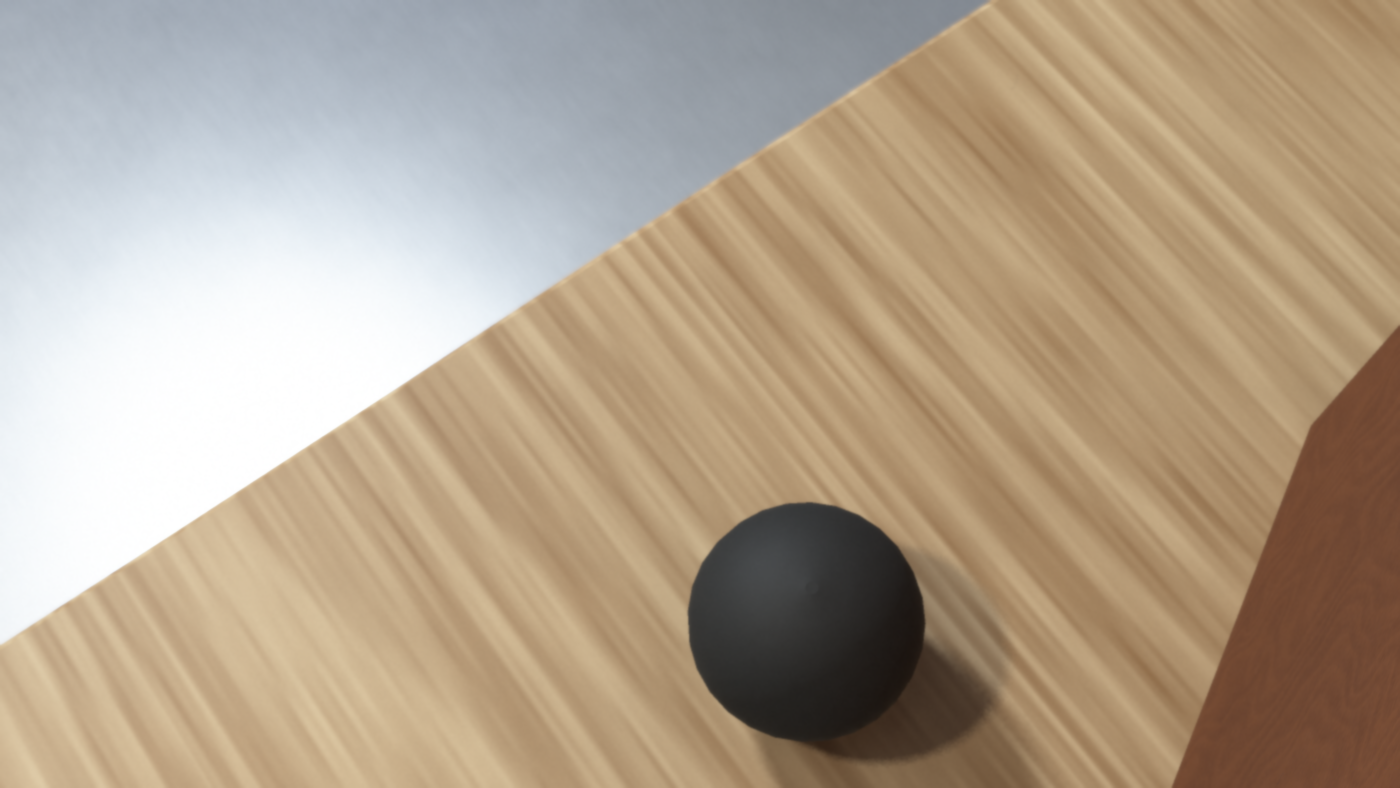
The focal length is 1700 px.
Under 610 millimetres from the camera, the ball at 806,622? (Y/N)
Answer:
Y
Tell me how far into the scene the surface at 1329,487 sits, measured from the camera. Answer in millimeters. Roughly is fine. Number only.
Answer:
295
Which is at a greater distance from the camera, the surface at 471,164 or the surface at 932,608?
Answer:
surface at 471,164
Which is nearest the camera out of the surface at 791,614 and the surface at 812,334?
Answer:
surface at 791,614
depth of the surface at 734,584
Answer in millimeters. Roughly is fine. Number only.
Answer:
292
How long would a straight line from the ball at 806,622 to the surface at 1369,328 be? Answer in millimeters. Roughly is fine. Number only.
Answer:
147
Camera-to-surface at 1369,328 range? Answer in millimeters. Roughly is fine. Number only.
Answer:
351
